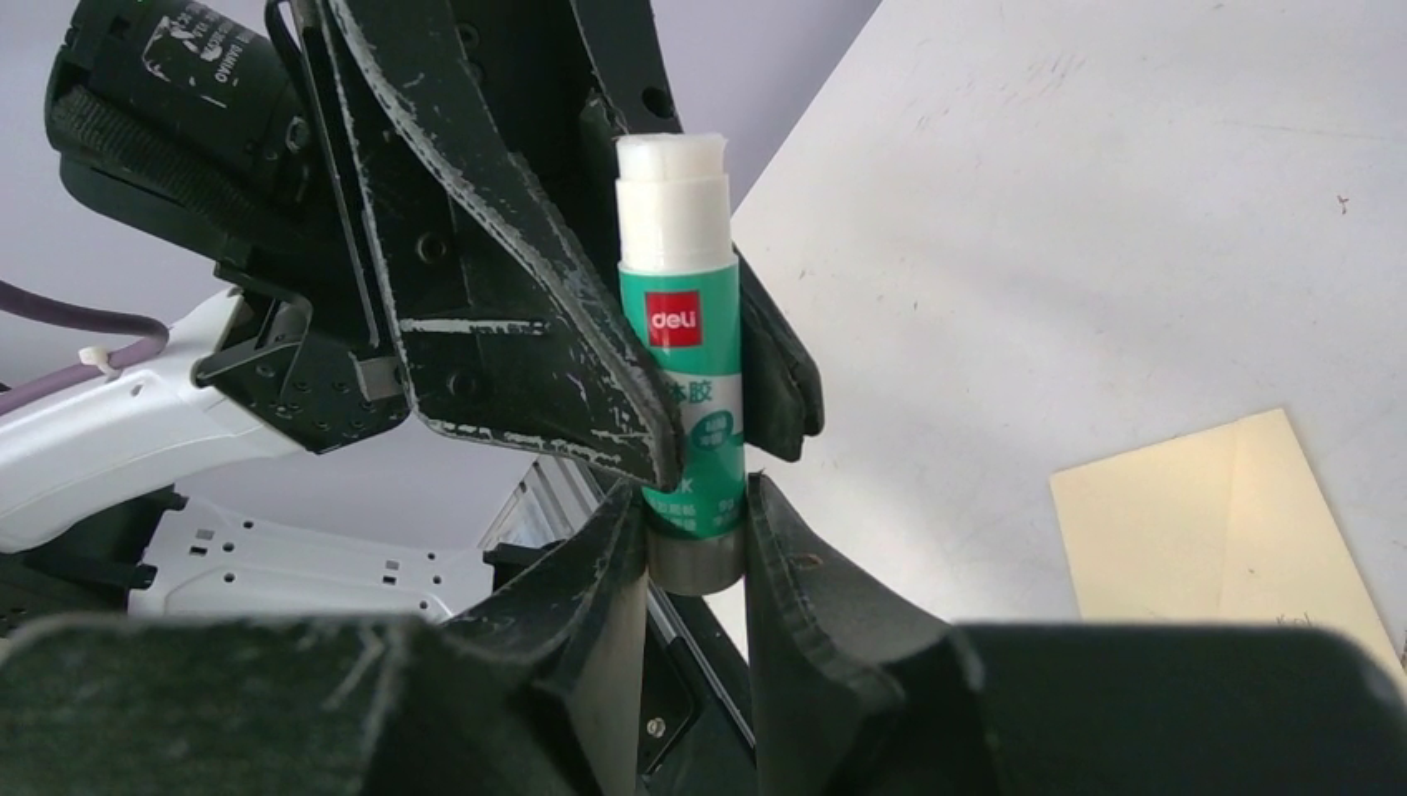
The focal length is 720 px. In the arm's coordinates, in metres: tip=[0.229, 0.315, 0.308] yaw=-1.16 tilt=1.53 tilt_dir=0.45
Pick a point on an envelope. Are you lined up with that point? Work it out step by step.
Envelope: pixel (1203, 543)
Spot straight below the gripper: (698, 489)
Error right in the picture ≈ 0.047 m
Error up in the picture ≈ 0.071 m (measured in the arm's xy plane; from this camera angle, the point appears below the landing spot)
Picture right, in the arm's axes = (cos(yaw), sin(yaw)) = (cos(-1.16), sin(-1.16)) = (0.399, -0.917)
Picture up, in the arm's axes = (-sin(yaw), cos(yaw)) = (0.917, 0.399)
Move = error right * picture right + error up * picture up = 0.047 * (0.399, -0.917) + 0.071 * (0.917, 0.399) = (0.084, -0.015) m
Target = tip + move = (0.229, 0.315) + (0.084, -0.015) = (0.313, 0.300) m
Distance to move = sqrt(0.084^2 + (-0.015)^2) = 0.085 m
Lined up (within 0.02 m)? 0.085 >= 0.02, so no
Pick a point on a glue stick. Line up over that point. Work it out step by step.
Glue stick: pixel (671, 189)
Spot straight below the gripper: (698, 489)
Error right in the picture ≈ 0.041 m (measured in the arm's xy plane; from this camera angle, the point appears left of the landing spot)
Error up in the picture ≈ 0.017 m
Picture right, in the arm's axes = (cos(yaw), sin(yaw)) = (cos(-1.16), sin(-1.16)) = (0.399, -0.917)
Picture up, in the arm's axes = (-sin(yaw), cos(yaw)) = (0.917, 0.399)
Move = error right * picture right + error up * picture up = 0.041 * (0.399, -0.917) + 0.017 * (0.917, 0.399) = (0.032, -0.031) m
Target = tip + move = (0.229, 0.315) + (0.032, -0.031) = (0.261, 0.284) m
Distance to move = sqrt(0.032^2 + (-0.031)^2) = 0.045 m
Lined up before the move (within 0.02 m)? 0.045 >= 0.02, so no
